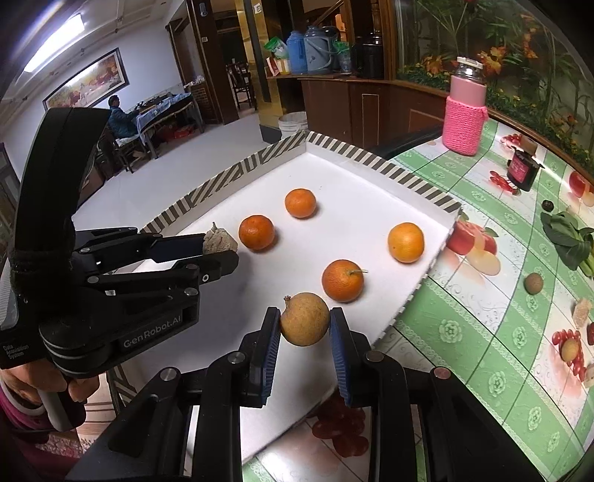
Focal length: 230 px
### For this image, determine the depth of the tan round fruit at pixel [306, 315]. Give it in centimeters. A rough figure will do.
11 cm

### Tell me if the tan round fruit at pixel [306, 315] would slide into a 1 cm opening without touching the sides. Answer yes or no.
no

